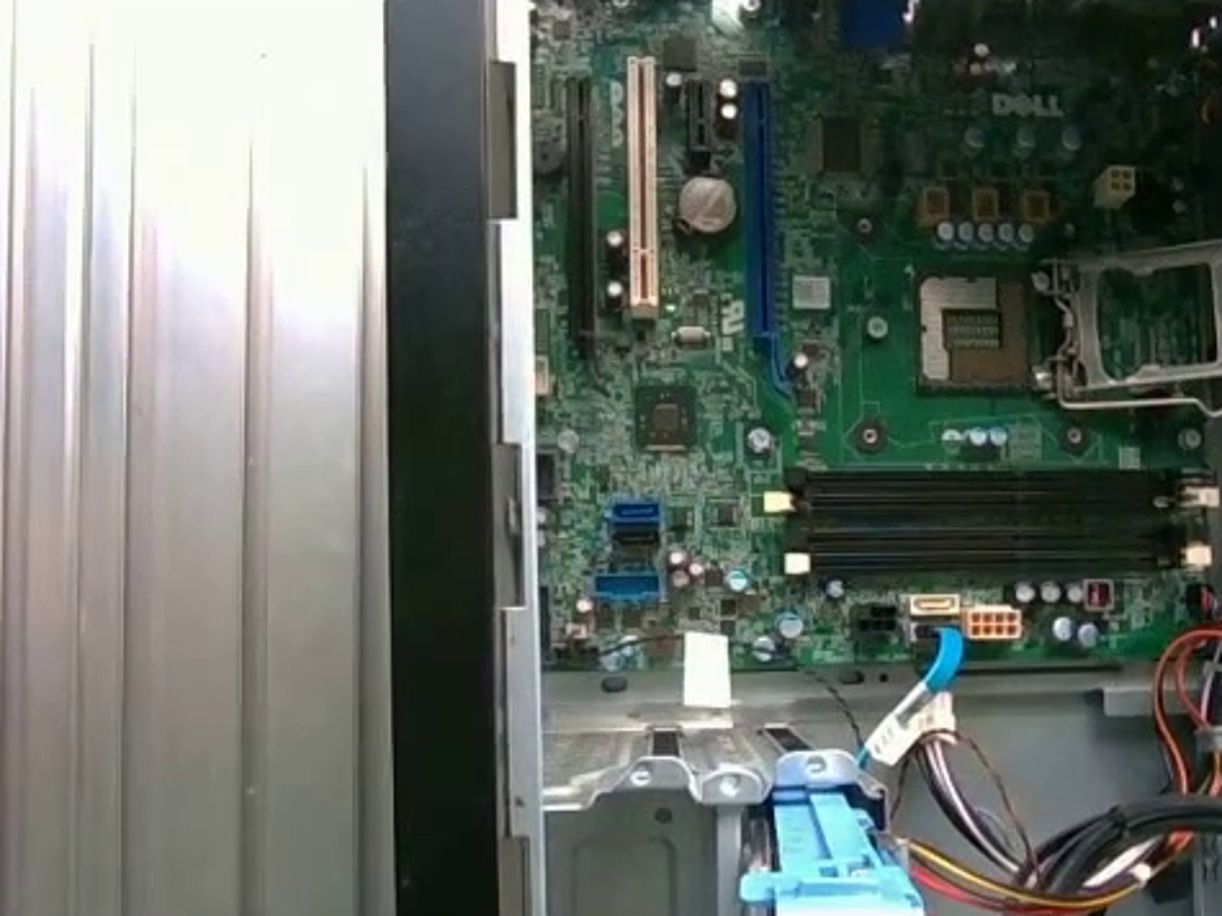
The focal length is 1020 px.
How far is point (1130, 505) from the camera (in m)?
0.37
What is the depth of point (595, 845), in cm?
36.4
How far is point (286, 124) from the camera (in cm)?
36.2
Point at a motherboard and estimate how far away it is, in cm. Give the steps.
Position in the image: (881, 310)
Edges: (891, 49), (896, 659)
Apparent size = √((896 - 891)² + (659 - 49)²) = 610 px
Real size ≈ 22.1 cm
Distance from the camera = focal length × real size / apparent size = 1020 × 22.1 / 610 = 37.0 cm
